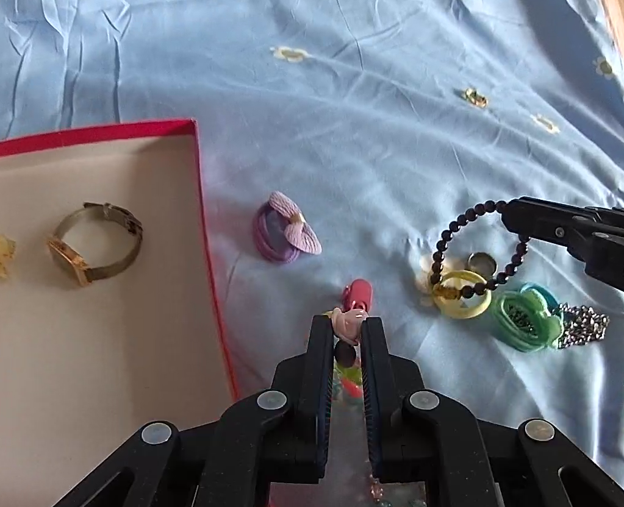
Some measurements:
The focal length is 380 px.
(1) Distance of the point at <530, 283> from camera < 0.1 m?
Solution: no
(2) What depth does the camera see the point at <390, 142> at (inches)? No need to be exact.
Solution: 12 in
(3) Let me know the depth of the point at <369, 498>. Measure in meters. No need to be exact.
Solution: 0.15 m
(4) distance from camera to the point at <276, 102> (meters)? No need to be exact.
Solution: 0.31 m
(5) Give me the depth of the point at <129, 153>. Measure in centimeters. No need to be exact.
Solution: 27 cm
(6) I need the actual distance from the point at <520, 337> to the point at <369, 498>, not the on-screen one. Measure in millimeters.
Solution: 135 mm
